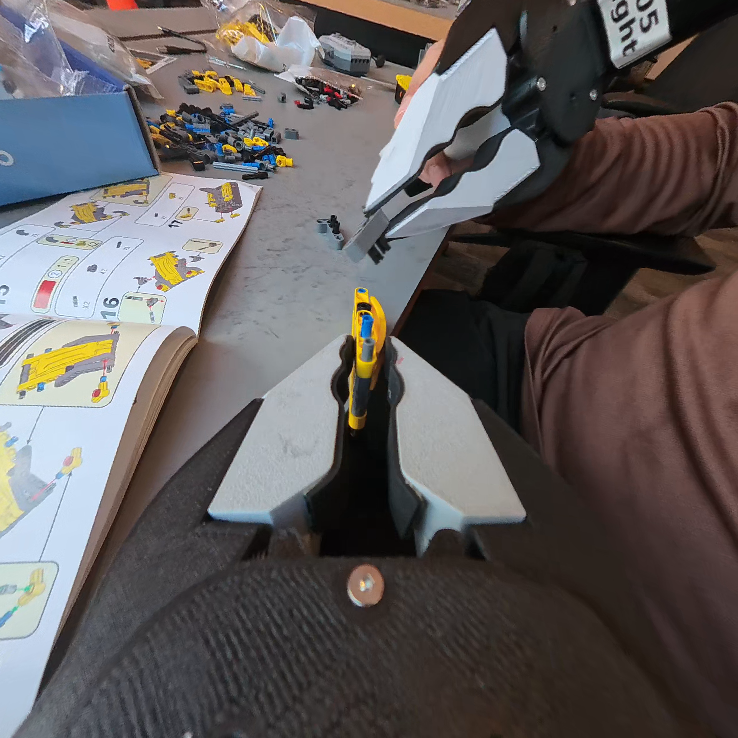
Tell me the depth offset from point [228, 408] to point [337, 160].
roughly 18.6 cm
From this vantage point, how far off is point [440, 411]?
roughly 9.0 cm
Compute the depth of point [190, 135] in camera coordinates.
roughly 30.2 cm
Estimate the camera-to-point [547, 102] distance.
roughly 15.9 cm
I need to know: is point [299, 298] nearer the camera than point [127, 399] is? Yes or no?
no
